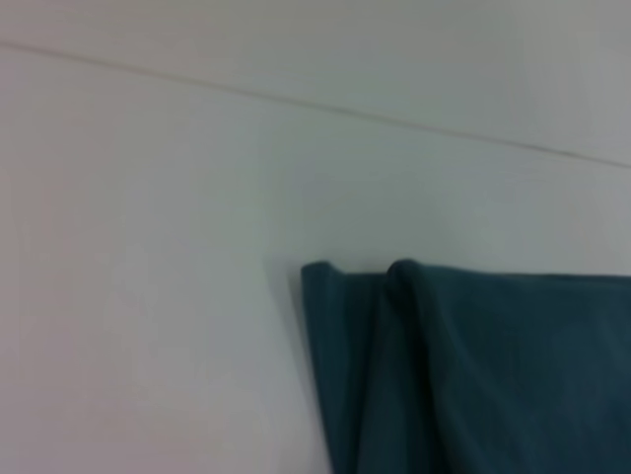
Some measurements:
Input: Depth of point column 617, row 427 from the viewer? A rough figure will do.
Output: Roughly 27 cm.
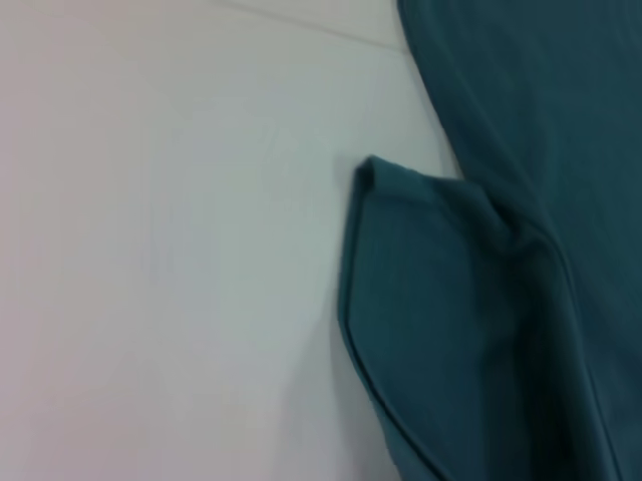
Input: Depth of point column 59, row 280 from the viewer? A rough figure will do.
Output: Roughly 20 cm.
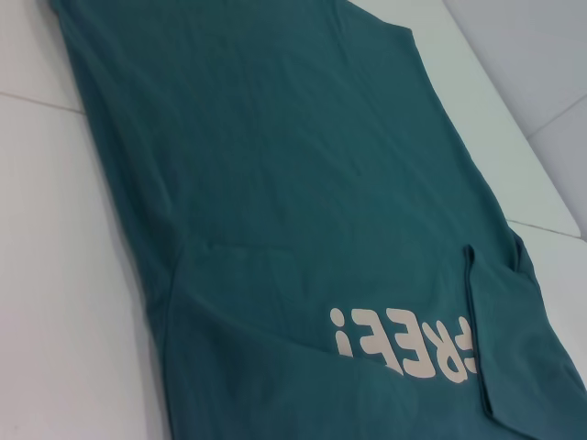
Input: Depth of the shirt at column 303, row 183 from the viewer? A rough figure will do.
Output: Roughly 45 cm.
